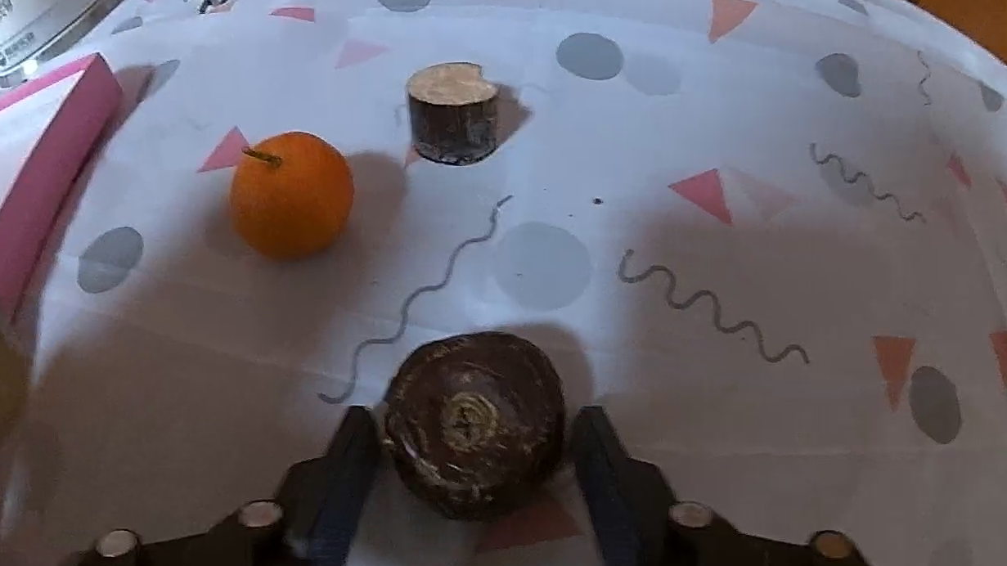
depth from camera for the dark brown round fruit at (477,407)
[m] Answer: It's about 0.108 m away.
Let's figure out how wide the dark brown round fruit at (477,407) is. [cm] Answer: Roughly 4.0 cm.
